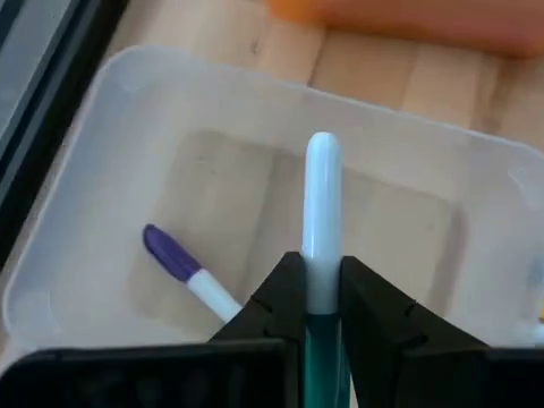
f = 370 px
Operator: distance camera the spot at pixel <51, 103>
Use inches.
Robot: Looks like 8.4 inches.
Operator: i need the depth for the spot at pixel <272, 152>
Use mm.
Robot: Estimated at 204 millimeters.
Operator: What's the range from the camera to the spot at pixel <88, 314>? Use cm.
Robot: It's roughly 20.0 centimeters from the lens.
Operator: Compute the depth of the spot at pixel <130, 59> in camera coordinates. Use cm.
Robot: It's about 22.7 centimeters away.
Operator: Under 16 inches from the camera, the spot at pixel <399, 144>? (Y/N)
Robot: Y
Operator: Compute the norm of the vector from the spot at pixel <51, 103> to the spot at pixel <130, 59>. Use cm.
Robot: I get 5.2 centimeters.
